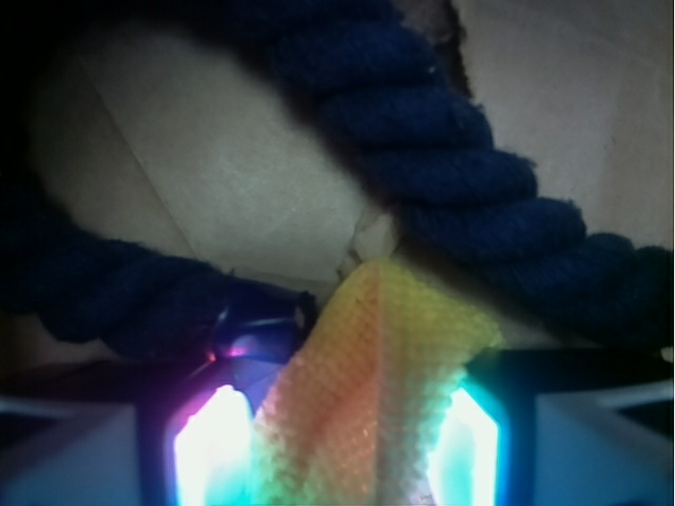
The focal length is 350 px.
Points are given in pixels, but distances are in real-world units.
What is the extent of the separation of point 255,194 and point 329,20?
0.025 metres

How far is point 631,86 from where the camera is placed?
1.98 inches

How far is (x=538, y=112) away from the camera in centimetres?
5.1

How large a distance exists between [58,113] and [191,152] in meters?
0.023

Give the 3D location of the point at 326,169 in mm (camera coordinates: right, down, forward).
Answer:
(1, -13, 52)

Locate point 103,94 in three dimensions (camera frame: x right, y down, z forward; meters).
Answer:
(-0.034, -0.026, 0.052)

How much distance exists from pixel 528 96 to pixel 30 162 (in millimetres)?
79

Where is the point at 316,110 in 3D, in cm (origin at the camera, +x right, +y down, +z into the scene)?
(-0.1, -2.2, 5.0)

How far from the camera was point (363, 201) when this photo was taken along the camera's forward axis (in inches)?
2.06

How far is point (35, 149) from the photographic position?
0.170ft

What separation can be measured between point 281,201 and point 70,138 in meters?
0.035

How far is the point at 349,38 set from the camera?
0.043m

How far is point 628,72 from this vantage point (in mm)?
50

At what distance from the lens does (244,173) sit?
5.2cm

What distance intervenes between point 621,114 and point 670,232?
21 millimetres

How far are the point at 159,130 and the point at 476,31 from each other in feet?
0.166

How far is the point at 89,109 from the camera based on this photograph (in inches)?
2.03

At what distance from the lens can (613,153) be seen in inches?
1.99
